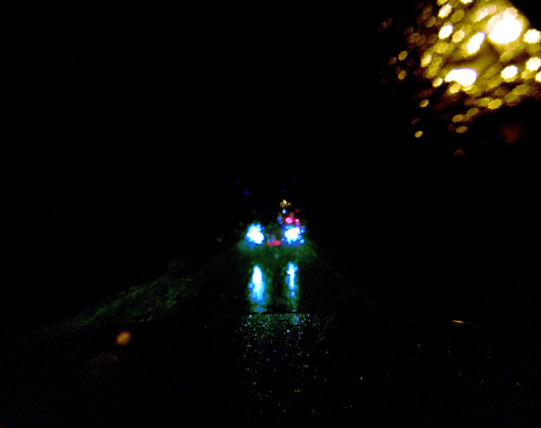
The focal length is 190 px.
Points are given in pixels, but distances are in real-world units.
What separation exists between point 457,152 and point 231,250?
1301 cm

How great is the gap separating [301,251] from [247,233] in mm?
9651

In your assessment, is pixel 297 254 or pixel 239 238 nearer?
pixel 297 254

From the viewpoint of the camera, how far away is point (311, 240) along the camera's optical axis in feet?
41.1

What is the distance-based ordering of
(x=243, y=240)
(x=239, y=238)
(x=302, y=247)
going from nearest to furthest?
(x=302, y=247)
(x=243, y=240)
(x=239, y=238)

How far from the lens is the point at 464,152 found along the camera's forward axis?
10.2 m

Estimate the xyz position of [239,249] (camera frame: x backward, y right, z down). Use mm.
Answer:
(-10076, -1687, 1753)

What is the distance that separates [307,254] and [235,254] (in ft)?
10.6

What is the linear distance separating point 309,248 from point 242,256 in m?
3.52

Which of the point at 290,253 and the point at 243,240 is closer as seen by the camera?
the point at 290,253

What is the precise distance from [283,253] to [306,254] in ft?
3.26

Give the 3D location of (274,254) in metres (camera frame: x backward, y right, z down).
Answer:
(-7.82, 0.11, 1.56)

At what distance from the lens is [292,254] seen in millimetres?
8163

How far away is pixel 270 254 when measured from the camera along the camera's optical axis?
25.8 ft

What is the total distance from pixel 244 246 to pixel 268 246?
3.26 meters

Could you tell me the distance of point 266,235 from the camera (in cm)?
772

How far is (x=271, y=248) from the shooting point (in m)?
7.75

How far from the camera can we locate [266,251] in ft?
24.4

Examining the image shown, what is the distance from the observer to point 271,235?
25.1ft

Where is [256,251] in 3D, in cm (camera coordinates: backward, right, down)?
(-766, -60, 143)

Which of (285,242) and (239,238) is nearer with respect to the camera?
(285,242)

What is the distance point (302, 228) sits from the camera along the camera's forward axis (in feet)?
74.0

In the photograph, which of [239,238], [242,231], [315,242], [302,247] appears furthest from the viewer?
[242,231]
